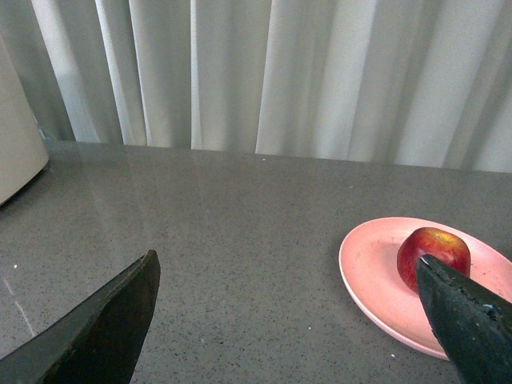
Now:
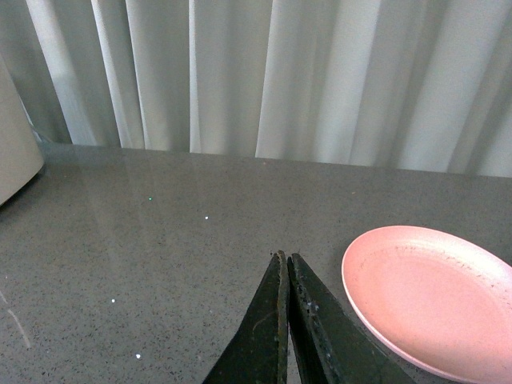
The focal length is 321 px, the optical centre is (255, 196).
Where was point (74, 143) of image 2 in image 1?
[78, 140]
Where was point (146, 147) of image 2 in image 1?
[148, 144]
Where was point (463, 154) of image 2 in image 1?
[458, 149]
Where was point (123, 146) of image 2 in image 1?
[126, 143]
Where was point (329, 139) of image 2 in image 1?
[327, 135]
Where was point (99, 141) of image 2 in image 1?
[102, 138]
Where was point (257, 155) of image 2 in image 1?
[257, 151]
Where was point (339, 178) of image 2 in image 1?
[337, 173]
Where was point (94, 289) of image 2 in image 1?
[99, 277]
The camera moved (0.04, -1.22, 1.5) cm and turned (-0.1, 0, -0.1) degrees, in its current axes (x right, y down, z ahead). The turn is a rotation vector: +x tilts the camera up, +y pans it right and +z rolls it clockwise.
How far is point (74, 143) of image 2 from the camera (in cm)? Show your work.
Match in image 1: (78, 140)
Lens distortion: small
With the camera's turn undone = (78, 140) rotated by (0.1, 0, 0.1) degrees = (78, 139)
Parallax in x = 78 - 74 = 4 px, too small to triangulate
Depth ≈ 80.4 cm
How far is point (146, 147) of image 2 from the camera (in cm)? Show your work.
Match in image 1: (148, 144)
Lens distortion: small
With the camera's turn undone = (148, 144) rotated by (0.1, 0, 0.1) degrees = (148, 143)
Parallax in y = 143 - 147 = -4 px, too small to triangulate
Depth ≈ 76.0 cm
